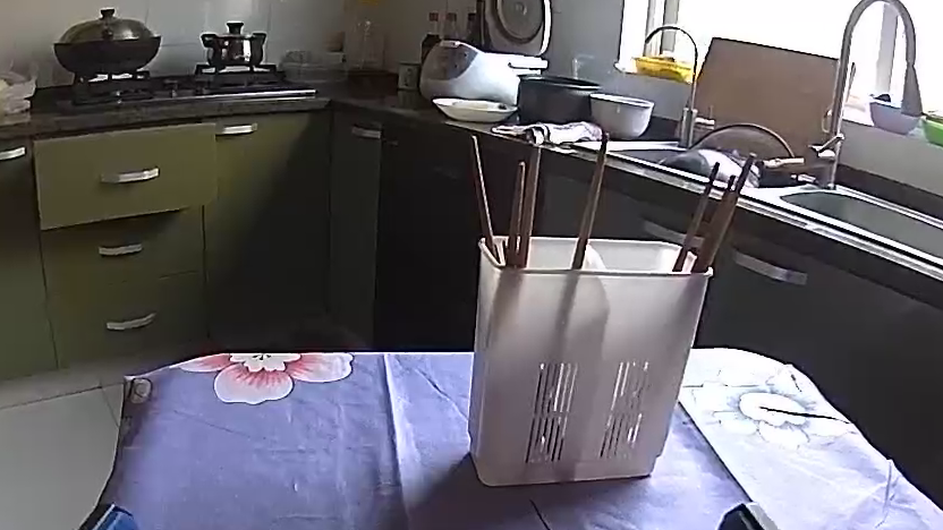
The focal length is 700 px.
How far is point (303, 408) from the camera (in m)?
0.547
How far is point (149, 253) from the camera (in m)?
1.831
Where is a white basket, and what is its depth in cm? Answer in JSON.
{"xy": [580, 357], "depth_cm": 43.0}
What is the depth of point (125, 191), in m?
1.634
